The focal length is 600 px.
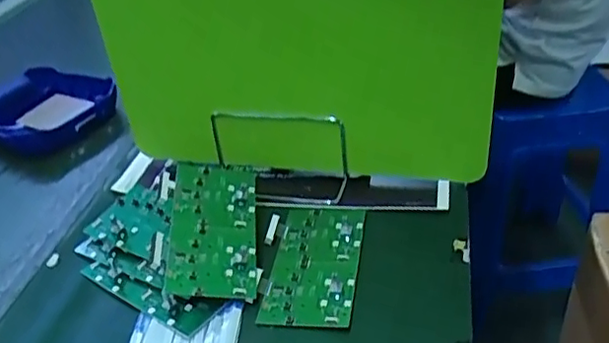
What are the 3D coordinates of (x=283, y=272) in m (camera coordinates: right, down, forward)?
(-0.020, 0.095, 0.564)

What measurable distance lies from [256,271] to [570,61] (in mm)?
903

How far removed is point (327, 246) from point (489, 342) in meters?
1.230

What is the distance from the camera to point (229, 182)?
0.628 meters

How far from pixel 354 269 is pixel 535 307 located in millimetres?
1159

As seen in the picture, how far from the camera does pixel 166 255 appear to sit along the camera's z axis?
0.560 m

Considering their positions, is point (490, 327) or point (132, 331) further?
point (490, 327)

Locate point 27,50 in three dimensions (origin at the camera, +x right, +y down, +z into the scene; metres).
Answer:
(-0.491, -0.214, 1.058)

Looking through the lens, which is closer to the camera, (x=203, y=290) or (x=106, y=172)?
(x=203, y=290)

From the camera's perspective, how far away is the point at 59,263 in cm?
60.9

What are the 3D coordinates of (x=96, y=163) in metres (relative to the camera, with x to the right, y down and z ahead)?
(-0.281, -0.011, 0.805)

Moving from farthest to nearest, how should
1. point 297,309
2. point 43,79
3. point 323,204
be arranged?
point 43,79 → point 323,204 → point 297,309

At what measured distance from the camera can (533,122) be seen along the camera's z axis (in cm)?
118.5

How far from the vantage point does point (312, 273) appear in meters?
0.562

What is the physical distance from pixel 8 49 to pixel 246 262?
77.2cm

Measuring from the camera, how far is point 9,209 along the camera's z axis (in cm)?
71.3

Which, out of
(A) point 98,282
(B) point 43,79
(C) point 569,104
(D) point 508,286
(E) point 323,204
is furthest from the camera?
(D) point 508,286

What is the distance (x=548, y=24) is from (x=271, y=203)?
85.7 centimetres

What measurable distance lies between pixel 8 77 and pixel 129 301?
0.606 metres

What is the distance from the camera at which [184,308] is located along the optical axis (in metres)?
0.536

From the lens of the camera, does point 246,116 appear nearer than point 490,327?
Yes

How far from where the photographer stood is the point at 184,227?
578mm

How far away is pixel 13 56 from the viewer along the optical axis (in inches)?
41.32
